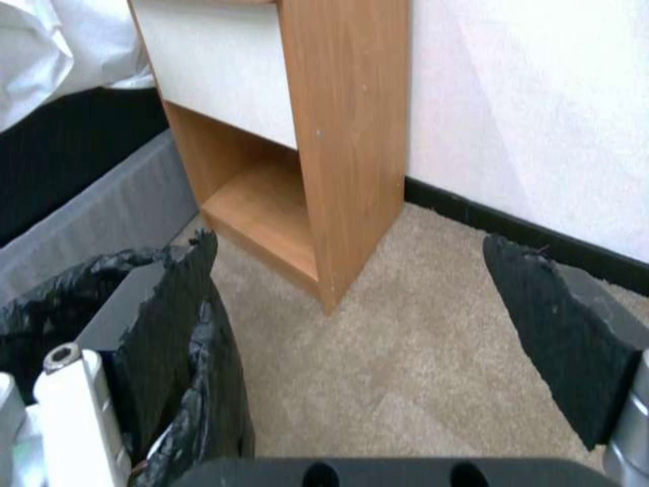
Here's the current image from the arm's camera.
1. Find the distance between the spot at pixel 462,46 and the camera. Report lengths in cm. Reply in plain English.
58.0cm, roughly.
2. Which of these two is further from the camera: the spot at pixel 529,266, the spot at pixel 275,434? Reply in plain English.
I think the spot at pixel 275,434.
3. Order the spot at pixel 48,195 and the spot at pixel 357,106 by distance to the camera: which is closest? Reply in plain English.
Closer: the spot at pixel 357,106
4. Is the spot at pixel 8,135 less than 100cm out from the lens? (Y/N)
Y
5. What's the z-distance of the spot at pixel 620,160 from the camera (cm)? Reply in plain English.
Approximately 51.8cm.
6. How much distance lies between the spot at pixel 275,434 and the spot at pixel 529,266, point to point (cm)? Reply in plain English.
About 51.2cm, straight-line.
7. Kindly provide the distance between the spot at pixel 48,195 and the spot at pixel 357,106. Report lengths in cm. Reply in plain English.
Somewhere around 61.7cm.
